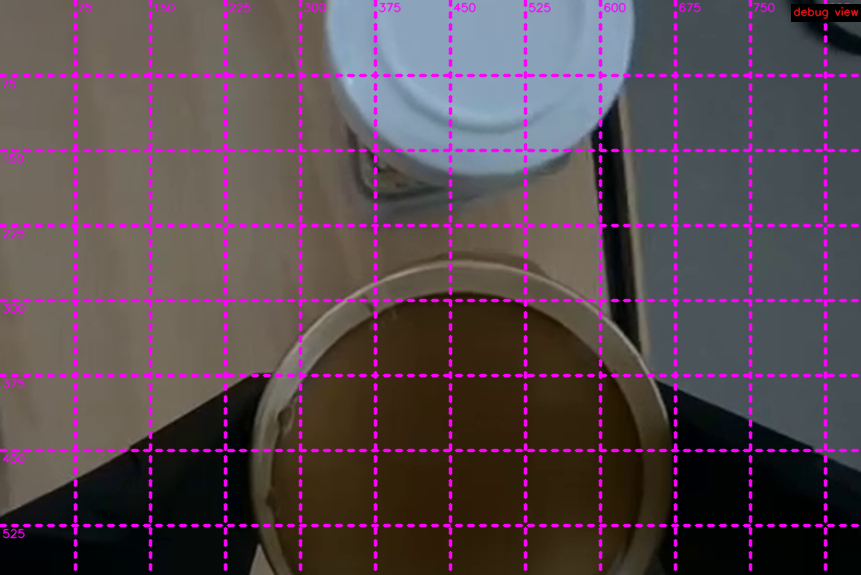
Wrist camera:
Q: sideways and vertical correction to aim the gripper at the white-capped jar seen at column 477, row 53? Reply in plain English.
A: Move the gripper 0.1 inches to the right and 2.2 inches up.
